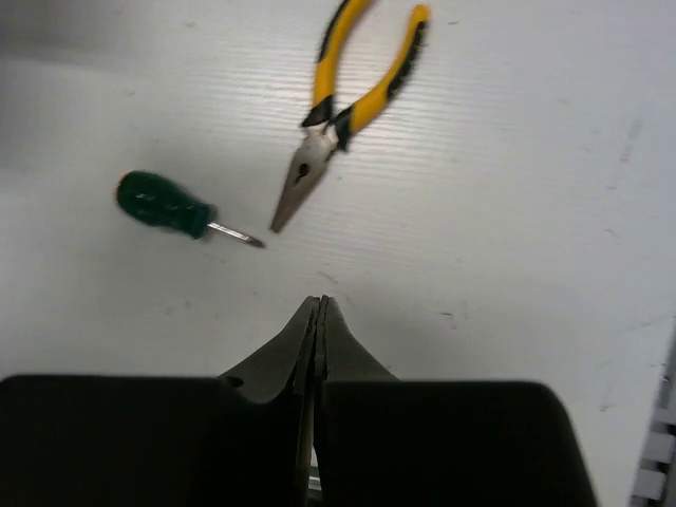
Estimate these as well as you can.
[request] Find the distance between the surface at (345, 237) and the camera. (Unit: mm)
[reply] Estimated at 280 millimeters.
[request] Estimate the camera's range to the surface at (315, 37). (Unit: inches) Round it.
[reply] Roughly 10 inches from the viewpoint.
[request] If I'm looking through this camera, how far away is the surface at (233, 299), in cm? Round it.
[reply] The camera is 29 centimeters from the surface at (233, 299).
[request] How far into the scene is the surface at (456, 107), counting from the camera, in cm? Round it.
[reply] Around 26 centimeters.
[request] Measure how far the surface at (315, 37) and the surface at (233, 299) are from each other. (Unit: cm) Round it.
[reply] 18 centimeters
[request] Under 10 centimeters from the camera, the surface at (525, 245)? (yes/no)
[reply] no
